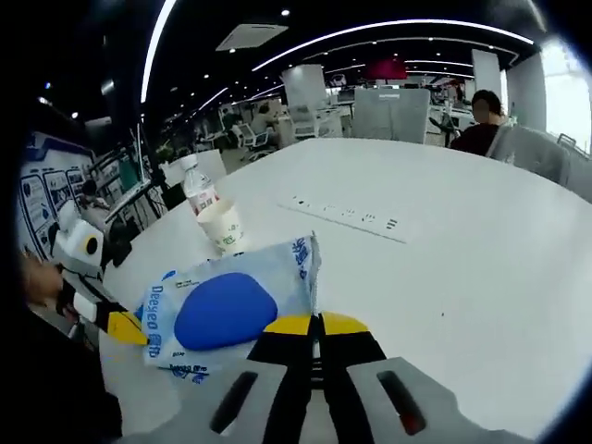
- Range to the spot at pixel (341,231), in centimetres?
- Roughly 19.3 cm.
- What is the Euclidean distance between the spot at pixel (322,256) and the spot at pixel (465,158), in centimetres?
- Roughly 34.4 cm.
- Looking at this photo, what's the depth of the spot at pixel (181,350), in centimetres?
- Roughly 11.7 cm.
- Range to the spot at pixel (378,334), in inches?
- Roughly 4.7 in.
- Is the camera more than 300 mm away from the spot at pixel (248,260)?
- No.
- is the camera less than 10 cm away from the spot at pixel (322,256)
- No.
